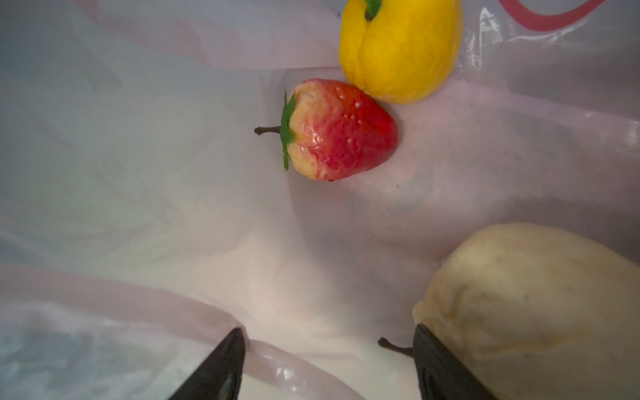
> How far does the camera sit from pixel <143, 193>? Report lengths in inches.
10
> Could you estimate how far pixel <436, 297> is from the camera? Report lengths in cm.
10
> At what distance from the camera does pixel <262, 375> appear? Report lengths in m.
0.17
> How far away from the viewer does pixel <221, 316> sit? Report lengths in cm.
19
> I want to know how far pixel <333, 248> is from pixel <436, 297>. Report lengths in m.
0.08
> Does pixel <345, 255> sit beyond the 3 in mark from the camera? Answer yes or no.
Yes.
